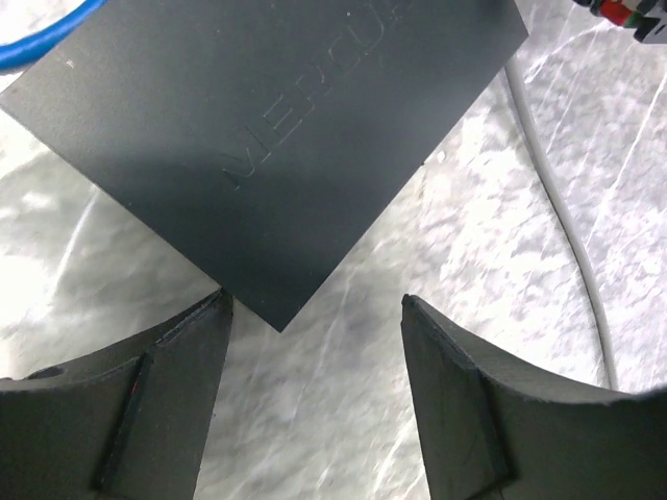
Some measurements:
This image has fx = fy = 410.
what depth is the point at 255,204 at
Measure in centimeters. About 12.5 centimeters.
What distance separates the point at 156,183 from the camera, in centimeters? Approximately 10.9 centimeters.
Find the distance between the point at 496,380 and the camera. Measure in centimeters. 7.3 centimeters, roughly.
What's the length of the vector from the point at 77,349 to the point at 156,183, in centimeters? approx 6.6 centimeters
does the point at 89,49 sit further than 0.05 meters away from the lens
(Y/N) Y
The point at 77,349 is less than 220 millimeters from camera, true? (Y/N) Y
